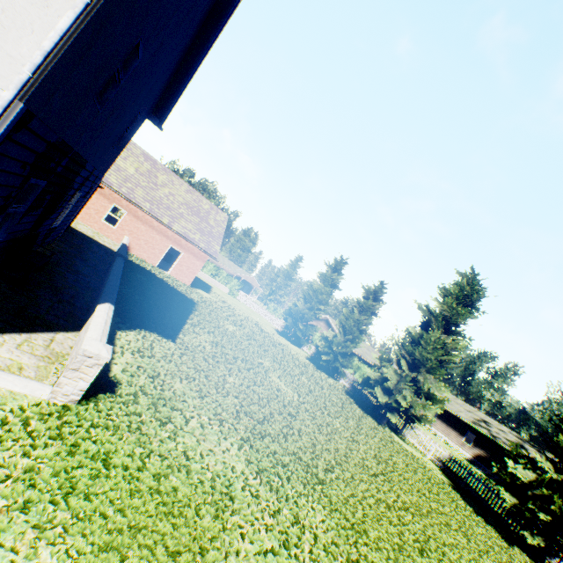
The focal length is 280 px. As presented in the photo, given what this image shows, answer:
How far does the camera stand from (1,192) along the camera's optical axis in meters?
4.56

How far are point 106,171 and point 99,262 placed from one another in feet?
13.9

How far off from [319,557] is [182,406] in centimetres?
393

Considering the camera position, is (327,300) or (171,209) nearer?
(171,209)

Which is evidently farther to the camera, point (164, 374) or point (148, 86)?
point (148, 86)

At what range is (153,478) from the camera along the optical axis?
419 cm

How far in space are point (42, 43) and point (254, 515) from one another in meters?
7.55

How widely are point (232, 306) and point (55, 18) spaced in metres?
28.2

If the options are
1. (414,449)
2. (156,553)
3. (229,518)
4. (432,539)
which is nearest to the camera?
(156,553)

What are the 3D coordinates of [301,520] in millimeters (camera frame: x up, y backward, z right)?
(-4709, -5551, 390)

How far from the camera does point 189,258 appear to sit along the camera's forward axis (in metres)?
24.3

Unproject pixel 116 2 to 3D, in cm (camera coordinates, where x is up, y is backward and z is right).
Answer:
(388, -391, -229)

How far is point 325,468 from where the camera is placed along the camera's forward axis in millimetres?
8180

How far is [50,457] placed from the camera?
3.53 metres

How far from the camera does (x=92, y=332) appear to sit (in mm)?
5324

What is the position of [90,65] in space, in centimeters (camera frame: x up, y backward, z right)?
(340, -444, -302)

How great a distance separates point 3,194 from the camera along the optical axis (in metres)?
4.68

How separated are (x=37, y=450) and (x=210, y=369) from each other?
21.3 ft

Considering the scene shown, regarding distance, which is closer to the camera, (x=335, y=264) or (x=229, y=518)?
(x=229, y=518)

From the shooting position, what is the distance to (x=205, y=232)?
84.4ft

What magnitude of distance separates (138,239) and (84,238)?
20.9 feet

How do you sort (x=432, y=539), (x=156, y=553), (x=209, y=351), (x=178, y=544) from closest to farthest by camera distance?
(x=156, y=553)
(x=178, y=544)
(x=432, y=539)
(x=209, y=351)

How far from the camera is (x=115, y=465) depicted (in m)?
3.99
